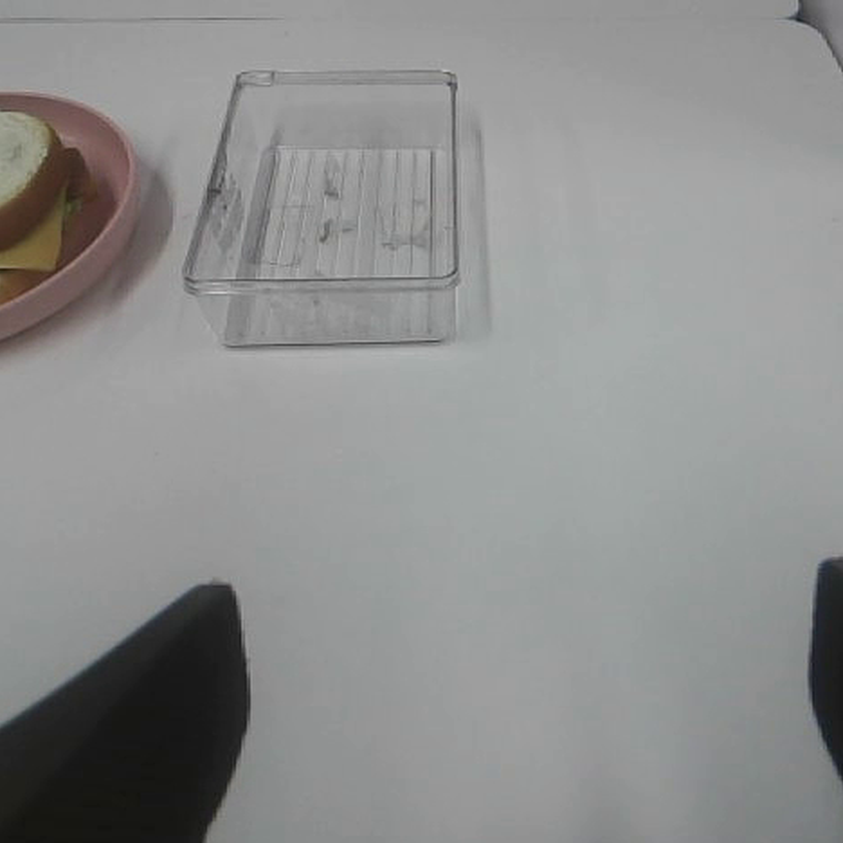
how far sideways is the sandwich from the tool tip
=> left: 24.8 centimeters
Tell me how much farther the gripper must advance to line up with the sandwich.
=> about 37.6 centimeters
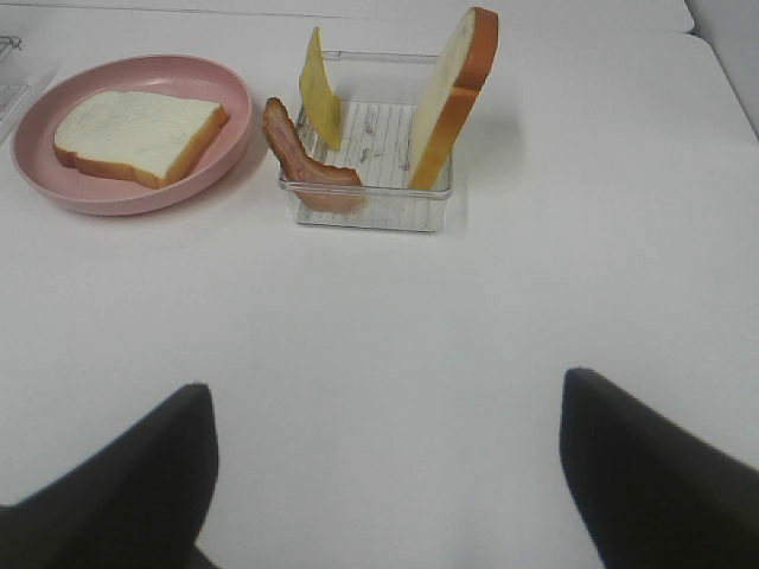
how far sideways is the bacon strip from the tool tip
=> left: 5.3 centimeters
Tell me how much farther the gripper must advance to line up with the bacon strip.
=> about 35.3 centimeters
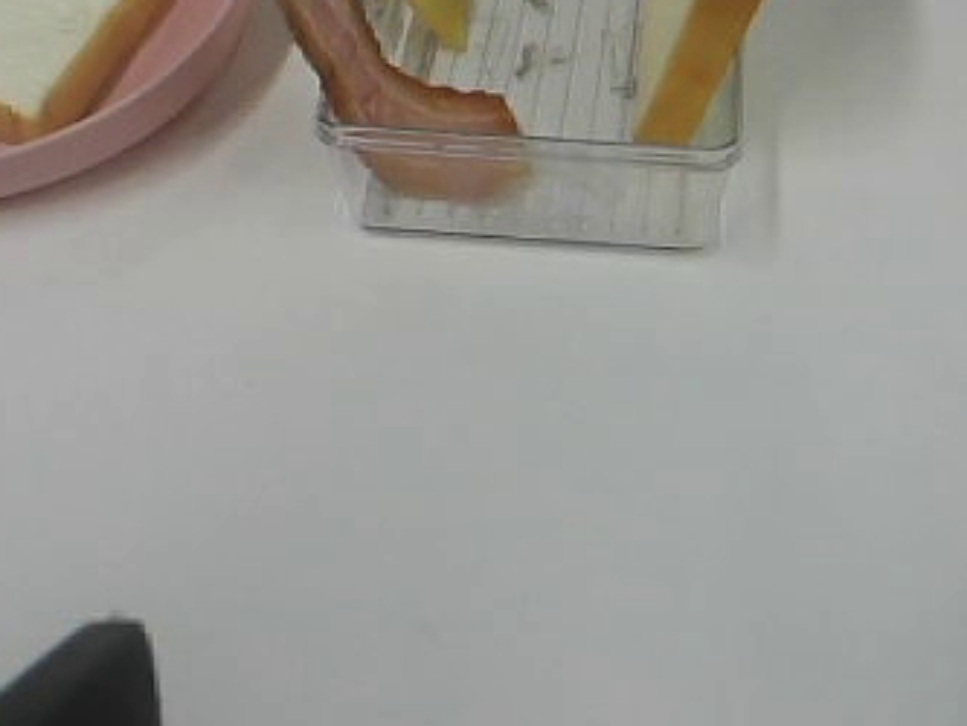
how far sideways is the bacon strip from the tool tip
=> left: 5.3 centimeters
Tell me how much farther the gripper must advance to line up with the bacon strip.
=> about 35.3 centimeters
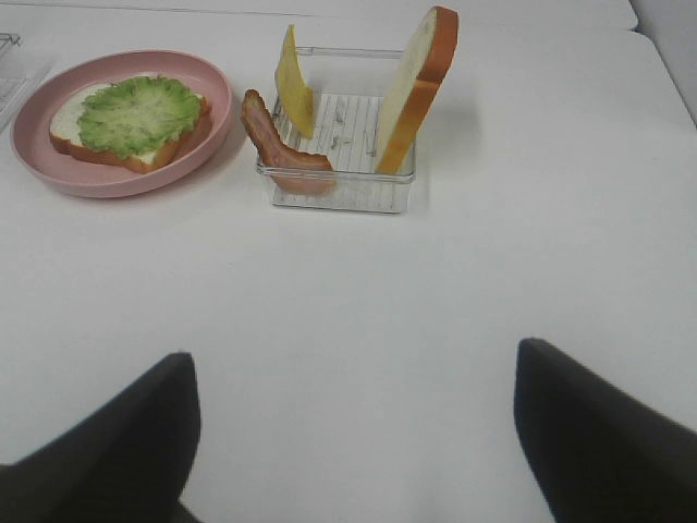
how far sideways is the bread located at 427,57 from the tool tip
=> right: 6.7 centimeters
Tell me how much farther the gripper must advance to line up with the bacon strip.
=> about 35.2 centimeters
